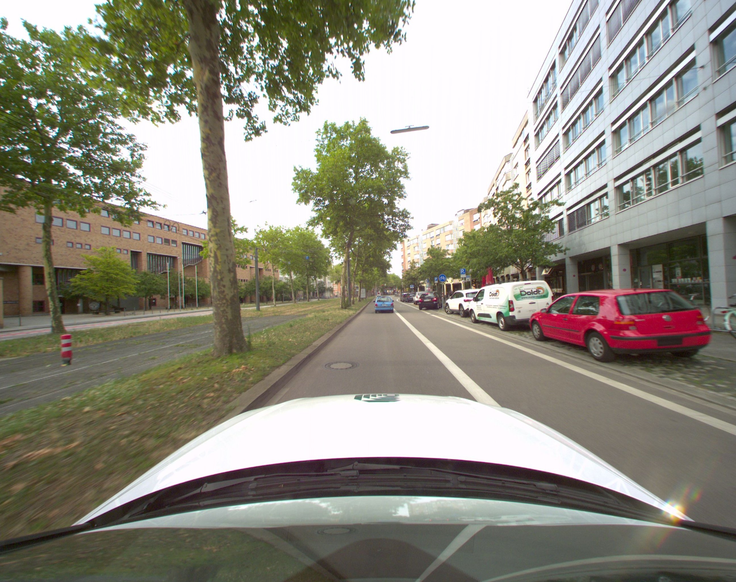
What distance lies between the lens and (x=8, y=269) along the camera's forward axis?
1627 inches

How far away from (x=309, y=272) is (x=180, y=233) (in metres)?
36.5

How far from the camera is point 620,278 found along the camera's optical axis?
16.1 meters

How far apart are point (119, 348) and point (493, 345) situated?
42.3ft

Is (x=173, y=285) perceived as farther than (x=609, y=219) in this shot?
Yes

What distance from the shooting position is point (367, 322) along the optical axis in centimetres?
1497

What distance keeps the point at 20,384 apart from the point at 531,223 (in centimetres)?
2575

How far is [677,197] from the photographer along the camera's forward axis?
12.1 metres

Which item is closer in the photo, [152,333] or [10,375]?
[10,375]

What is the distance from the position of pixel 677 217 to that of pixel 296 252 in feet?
132

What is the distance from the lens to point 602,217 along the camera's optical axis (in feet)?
58.9

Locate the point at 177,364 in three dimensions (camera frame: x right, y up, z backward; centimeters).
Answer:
(-424, -160, -596)

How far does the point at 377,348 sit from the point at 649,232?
51.5ft

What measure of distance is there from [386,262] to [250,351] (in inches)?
1991

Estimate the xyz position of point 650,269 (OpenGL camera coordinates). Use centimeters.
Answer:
(1729, 123, -1714)

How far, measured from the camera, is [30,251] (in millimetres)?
42191

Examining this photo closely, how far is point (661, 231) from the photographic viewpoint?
1305 cm

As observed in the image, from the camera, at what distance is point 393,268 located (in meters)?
55.5

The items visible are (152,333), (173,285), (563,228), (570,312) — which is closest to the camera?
(570,312)

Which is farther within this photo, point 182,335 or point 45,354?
point 182,335

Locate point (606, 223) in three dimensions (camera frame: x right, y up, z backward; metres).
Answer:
(14.62, 4.06, -17.29)

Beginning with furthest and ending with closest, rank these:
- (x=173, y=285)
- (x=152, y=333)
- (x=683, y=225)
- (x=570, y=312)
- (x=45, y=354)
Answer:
(x=173, y=285), (x=152, y=333), (x=683, y=225), (x=45, y=354), (x=570, y=312)

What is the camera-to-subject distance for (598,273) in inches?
926
